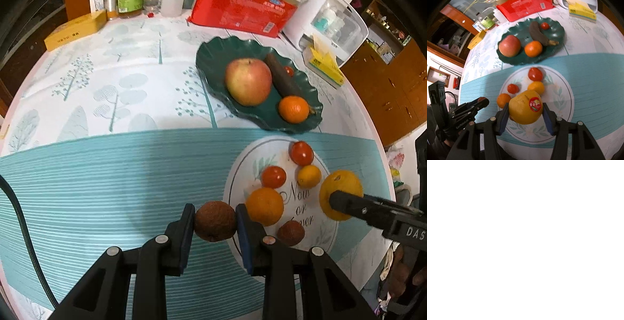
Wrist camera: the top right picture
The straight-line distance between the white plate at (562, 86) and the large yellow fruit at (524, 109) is 0.108 m.
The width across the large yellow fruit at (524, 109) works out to 0.053 m.
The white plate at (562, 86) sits 0.155 m from the camera.
